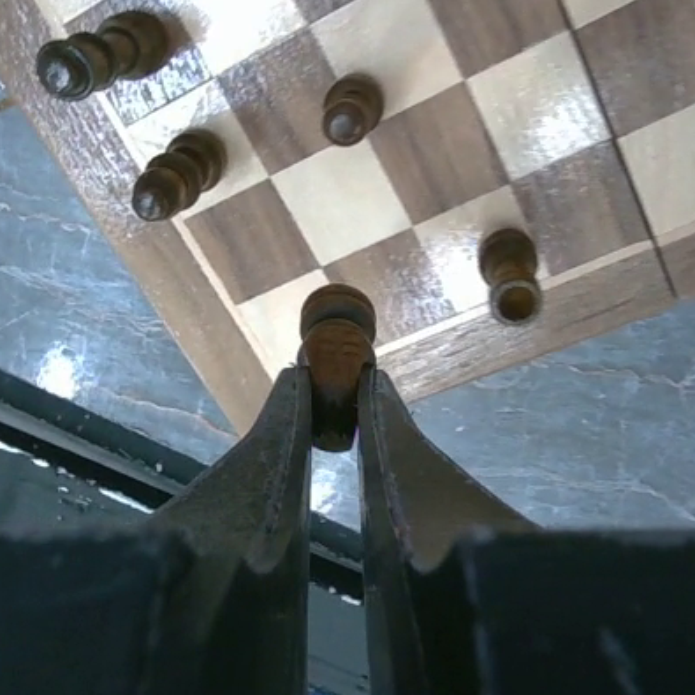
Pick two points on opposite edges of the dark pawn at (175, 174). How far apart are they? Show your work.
Real size ≈ 1.4 cm
Edges: (159, 157), (198, 200)
Apparent size = √((198 - 159)² + (200 - 157)²) = 58 px
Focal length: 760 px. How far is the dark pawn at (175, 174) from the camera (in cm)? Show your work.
Distance = focal length × real size / apparent size = 760 × 1.4 / 58 = 18.3 cm
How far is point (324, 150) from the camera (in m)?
0.21
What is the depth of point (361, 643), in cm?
32.3
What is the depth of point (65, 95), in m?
0.16
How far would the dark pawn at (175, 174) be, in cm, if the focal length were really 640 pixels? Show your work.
Distance = focal length × real size / apparent size = 640 × 1.4 / 58 = 15.4 cm
